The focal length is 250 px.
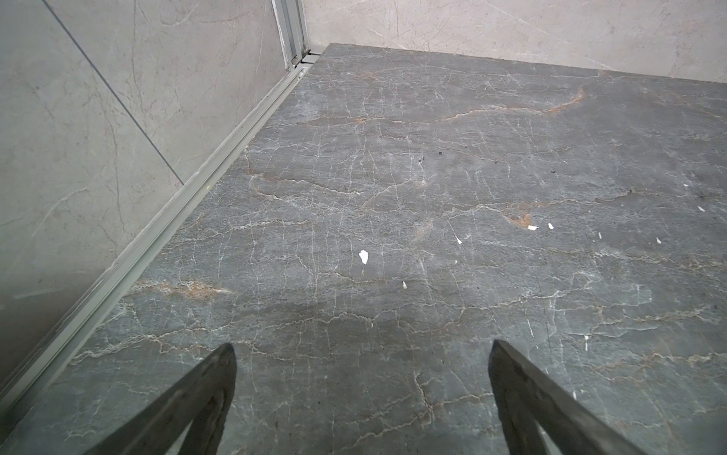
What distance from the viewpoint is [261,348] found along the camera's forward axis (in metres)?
0.150

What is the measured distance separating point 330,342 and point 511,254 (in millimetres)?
136

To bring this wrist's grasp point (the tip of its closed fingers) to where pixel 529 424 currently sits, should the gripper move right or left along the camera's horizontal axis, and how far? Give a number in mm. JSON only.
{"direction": "right", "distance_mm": 49}

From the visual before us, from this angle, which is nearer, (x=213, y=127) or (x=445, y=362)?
(x=445, y=362)

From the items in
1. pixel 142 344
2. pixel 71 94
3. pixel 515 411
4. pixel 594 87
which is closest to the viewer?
pixel 515 411

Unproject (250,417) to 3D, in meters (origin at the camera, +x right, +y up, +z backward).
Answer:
(-0.058, -0.096, -0.131)

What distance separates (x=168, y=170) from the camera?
0.908 feet

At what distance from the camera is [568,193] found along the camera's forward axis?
21.2 centimetres

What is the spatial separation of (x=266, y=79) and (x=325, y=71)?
0.368 feet

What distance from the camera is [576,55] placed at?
33.9cm

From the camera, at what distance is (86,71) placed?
197mm

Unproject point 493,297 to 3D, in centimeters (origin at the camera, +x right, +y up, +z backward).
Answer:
(8.4, -4.8, -16.4)

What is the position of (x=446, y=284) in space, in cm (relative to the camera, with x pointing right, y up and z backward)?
(5.6, -4.2, -17.0)

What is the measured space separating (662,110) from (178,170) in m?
0.537

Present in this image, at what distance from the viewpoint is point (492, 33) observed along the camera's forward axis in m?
0.350

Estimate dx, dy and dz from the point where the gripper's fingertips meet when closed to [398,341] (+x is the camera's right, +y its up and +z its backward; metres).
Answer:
(0.021, -0.018, -0.055)

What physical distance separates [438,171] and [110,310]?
0.261 meters

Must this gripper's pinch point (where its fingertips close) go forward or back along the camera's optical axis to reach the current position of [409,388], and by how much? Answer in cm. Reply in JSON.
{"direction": "forward", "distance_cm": 4.1}

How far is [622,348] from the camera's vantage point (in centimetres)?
14.5

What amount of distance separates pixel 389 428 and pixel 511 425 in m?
0.067

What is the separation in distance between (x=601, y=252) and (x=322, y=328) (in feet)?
0.653

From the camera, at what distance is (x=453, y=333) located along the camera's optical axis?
15.2cm

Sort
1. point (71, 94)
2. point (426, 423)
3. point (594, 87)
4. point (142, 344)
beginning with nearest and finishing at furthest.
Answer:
point (426, 423) → point (142, 344) → point (71, 94) → point (594, 87)

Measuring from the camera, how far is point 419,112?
0.286 meters

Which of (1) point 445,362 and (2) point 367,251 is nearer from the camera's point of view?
(1) point 445,362

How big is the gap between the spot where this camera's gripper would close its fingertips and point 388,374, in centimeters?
5.7

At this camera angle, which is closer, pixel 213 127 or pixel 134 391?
pixel 134 391
